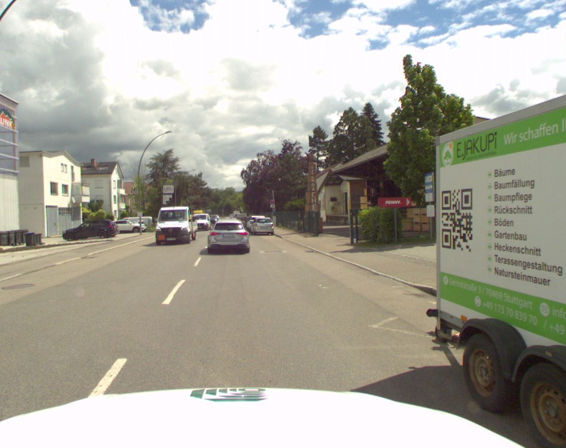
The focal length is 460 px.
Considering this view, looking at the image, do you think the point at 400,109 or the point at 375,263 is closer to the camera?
the point at 375,263

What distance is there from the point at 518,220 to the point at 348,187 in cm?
4827

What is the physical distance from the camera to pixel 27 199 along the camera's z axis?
4748 cm

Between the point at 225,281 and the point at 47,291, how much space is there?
163 inches

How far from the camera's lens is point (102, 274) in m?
12.8

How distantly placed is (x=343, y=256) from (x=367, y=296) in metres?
8.77

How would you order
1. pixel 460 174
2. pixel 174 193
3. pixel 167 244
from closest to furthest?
1. pixel 460 174
2. pixel 167 244
3. pixel 174 193

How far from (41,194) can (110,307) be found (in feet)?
153

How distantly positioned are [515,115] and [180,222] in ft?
80.5

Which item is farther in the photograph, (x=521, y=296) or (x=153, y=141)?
(x=153, y=141)

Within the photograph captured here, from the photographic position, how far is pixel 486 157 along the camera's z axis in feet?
13.6

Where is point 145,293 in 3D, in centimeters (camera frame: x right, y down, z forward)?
(-287, 140, 917)

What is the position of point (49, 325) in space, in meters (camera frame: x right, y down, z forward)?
(-3.46, 1.47, 6.40)

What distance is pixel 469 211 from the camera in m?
4.40

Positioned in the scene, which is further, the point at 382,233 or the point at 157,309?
the point at 382,233

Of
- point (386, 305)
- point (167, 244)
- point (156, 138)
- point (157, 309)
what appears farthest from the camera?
point (156, 138)

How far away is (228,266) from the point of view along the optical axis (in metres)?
14.5

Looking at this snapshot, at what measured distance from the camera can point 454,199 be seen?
469cm

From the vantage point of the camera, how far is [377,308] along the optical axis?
7906 millimetres

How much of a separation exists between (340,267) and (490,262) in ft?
33.0

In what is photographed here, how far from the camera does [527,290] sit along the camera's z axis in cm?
370

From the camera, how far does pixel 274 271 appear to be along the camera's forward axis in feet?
43.6

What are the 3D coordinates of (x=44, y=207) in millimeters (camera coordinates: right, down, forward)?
(-26585, -1815, 47858)
